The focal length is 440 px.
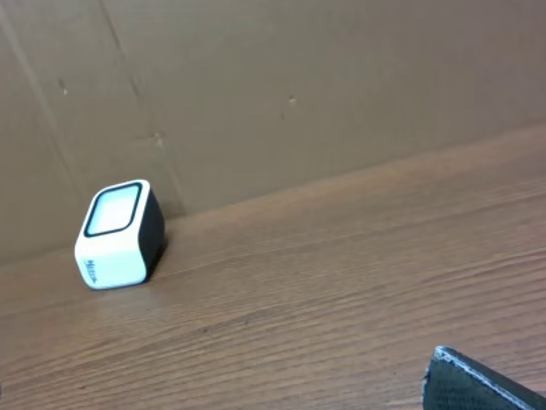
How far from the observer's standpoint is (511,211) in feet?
1.470

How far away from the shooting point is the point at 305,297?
41.2 centimetres

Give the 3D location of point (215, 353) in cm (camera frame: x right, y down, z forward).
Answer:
(-5.0, 12.7, 37.4)

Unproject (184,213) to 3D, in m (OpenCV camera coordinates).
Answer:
(-0.136, 0.013, 0.661)

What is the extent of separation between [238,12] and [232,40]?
0.107 feet

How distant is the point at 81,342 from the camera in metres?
0.436

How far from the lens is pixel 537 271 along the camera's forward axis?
370mm

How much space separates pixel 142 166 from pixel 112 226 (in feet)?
0.464

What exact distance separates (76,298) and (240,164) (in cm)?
28.4

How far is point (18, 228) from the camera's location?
2.219ft

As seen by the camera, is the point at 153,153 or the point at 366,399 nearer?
the point at 366,399

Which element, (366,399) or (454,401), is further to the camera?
(366,399)

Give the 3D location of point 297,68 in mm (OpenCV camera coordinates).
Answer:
(29, -173, 572)

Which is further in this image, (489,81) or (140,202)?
(489,81)

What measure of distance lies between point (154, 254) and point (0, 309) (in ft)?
0.763

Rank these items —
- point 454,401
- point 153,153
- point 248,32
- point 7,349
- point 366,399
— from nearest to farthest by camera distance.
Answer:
point 454,401
point 366,399
point 7,349
point 248,32
point 153,153

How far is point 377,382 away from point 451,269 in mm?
134

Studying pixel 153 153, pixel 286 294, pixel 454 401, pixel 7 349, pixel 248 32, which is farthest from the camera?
pixel 153 153

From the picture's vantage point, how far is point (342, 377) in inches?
12.69

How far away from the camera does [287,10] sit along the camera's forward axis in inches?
21.36

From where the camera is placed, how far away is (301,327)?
378 mm

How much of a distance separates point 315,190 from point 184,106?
0.689 feet

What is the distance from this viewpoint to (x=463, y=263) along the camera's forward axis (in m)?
0.399
